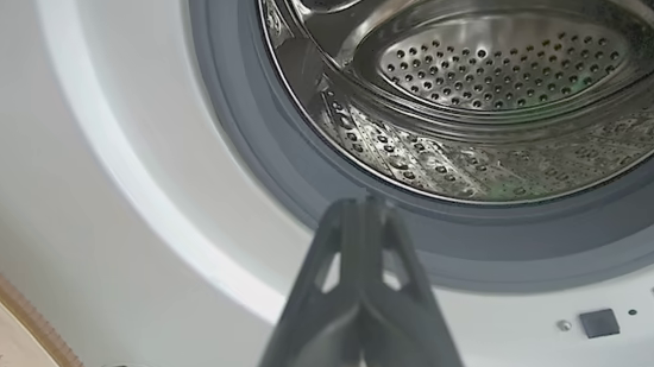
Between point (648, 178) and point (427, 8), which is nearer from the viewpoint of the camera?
point (648, 178)

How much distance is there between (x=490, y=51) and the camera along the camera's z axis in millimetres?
708

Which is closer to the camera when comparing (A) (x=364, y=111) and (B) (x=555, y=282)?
(B) (x=555, y=282)

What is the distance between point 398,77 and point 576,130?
0.769 ft

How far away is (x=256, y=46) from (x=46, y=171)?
0.165m

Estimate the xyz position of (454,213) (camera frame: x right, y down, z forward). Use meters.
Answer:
(0.095, 0.023, 0.434)

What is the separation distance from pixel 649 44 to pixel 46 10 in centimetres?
63.2

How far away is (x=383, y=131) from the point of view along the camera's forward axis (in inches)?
29.31

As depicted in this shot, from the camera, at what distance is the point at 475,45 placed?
2.321 feet

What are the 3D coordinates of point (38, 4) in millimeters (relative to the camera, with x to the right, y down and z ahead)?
(-161, -100, 337)

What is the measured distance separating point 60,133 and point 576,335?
0.371 metres

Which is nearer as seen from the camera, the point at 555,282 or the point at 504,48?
the point at 555,282

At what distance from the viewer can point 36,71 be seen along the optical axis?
1.194 ft

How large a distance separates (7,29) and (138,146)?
0.332 feet

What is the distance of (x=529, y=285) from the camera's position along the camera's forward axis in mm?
383

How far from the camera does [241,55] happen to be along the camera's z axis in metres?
0.350

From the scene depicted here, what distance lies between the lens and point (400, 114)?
0.766 metres

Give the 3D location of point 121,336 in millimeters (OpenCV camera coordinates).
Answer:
(-169, 127, 497)

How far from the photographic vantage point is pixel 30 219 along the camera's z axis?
0.442 meters

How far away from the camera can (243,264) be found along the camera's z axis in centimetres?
43.7

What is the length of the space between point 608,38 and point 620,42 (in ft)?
0.049
